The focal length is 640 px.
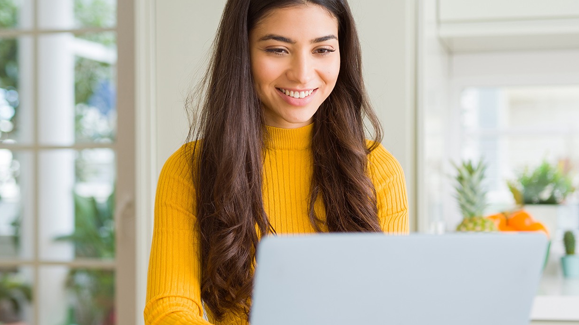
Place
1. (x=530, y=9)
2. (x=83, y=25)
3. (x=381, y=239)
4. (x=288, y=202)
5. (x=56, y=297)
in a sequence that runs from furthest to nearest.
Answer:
(x=83, y=25)
(x=56, y=297)
(x=530, y=9)
(x=288, y=202)
(x=381, y=239)

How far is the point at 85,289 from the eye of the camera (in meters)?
2.62

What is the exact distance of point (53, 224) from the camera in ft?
9.09

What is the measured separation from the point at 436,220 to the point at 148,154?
893mm

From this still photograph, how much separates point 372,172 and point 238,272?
0.32 meters

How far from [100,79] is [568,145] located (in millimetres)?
2099

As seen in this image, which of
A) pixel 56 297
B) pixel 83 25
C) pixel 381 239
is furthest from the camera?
pixel 83 25

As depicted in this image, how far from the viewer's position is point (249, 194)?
111 cm

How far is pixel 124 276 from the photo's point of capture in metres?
2.00

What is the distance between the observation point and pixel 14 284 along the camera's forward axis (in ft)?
8.95

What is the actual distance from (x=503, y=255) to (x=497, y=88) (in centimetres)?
186

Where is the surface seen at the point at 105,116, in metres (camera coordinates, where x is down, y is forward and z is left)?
(-0.22, 3.06, 0.88)

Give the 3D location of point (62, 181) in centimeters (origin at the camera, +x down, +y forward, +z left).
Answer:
(8, 268, 94)

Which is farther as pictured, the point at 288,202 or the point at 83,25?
the point at 83,25

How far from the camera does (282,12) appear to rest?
41.6 inches

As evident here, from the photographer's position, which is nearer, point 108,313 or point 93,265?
point 93,265

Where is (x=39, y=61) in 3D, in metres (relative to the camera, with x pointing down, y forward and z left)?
(-0.34, 2.17, 0.84)

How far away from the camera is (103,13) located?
10.6 ft

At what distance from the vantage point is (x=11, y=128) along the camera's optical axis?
2.71 meters

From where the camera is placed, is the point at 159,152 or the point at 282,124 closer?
the point at 282,124

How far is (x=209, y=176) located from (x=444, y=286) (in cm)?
63

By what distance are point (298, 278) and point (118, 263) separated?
1583 millimetres

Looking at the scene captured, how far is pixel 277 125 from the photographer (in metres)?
1.20
